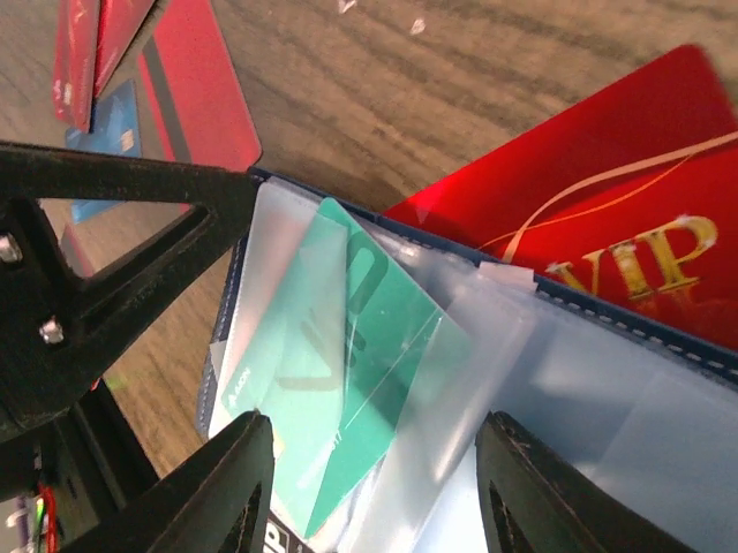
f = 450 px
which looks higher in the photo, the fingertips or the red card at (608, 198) the red card at (608, 198)
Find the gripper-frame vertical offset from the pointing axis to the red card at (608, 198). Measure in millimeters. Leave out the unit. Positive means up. 48
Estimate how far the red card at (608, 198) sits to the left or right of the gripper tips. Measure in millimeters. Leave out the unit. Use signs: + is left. -46
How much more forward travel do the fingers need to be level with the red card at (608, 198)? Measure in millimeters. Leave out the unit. 15
